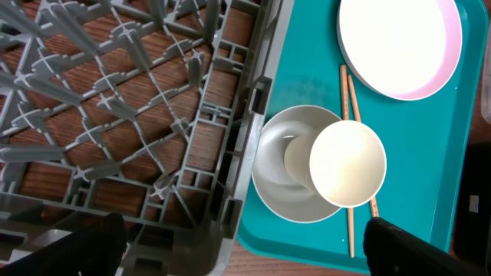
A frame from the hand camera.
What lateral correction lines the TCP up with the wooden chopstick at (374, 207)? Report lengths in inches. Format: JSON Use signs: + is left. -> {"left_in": -6.4}
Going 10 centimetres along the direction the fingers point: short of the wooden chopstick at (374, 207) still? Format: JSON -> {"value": true}
